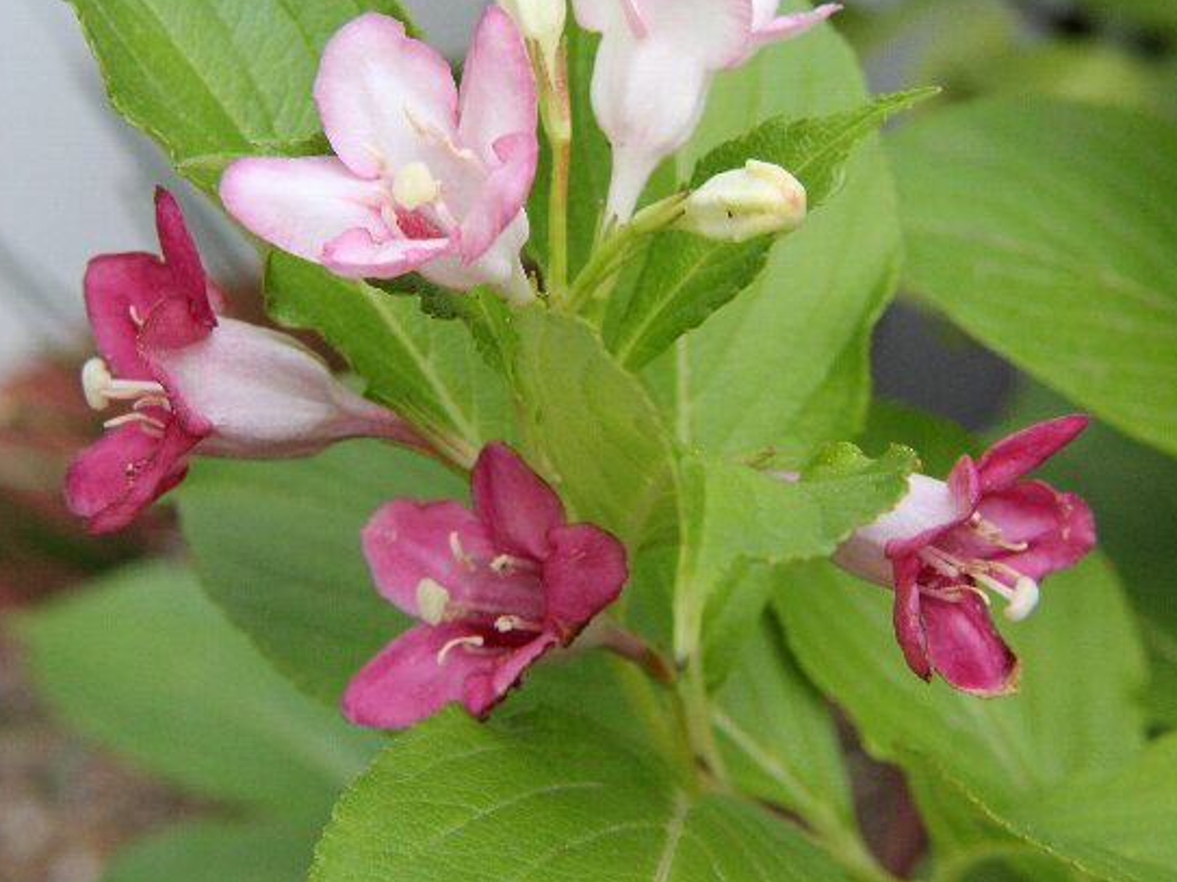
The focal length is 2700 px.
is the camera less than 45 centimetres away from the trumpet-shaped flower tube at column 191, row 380 yes
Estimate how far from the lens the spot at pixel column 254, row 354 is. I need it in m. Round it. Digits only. 0.26
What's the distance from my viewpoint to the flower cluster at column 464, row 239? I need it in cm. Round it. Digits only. 23
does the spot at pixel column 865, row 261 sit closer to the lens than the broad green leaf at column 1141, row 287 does yes
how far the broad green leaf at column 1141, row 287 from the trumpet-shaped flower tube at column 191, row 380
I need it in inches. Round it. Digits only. 6
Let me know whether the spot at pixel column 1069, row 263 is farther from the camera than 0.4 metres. no
